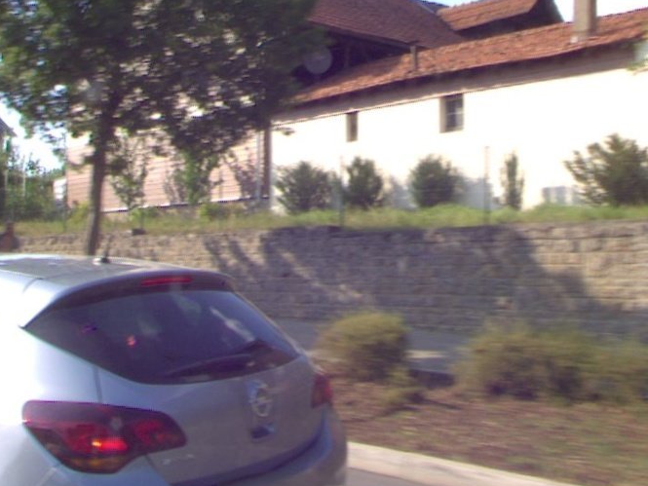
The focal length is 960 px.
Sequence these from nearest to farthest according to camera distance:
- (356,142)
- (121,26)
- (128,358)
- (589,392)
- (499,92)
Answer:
(128,358), (589,392), (121,26), (499,92), (356,142)

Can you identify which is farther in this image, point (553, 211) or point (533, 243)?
point (553, 211)

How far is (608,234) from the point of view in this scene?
13.6 meters

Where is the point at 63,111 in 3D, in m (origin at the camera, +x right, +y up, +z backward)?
(-3.32, 1.61, -12.11)

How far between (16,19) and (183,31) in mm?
1853

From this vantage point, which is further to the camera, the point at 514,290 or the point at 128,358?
the point at 514,290

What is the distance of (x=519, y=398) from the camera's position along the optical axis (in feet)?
27.0

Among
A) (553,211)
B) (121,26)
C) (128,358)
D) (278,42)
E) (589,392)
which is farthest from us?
(553,211)

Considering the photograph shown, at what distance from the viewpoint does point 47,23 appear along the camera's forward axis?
965 centimetres

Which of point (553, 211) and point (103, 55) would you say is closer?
point (103, 55)

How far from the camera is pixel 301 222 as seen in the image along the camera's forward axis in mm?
18832

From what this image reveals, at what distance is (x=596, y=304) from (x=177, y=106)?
6519 millimetres

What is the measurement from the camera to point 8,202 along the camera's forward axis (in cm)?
3310

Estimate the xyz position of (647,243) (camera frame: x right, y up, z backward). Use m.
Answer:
(4.45, 0.00, -13.26)

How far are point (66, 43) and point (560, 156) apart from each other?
11.3 meters

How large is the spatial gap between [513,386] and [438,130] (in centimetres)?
1272

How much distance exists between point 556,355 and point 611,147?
9.89 metres

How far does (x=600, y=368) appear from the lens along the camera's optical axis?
768cm

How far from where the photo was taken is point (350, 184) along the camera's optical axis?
818 inches

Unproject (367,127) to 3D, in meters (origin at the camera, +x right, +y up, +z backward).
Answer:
(0.99, 2.57, -21.95)

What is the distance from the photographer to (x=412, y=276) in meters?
16.2

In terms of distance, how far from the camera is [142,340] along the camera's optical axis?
10.5 feet

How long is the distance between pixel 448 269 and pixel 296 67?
5.25m
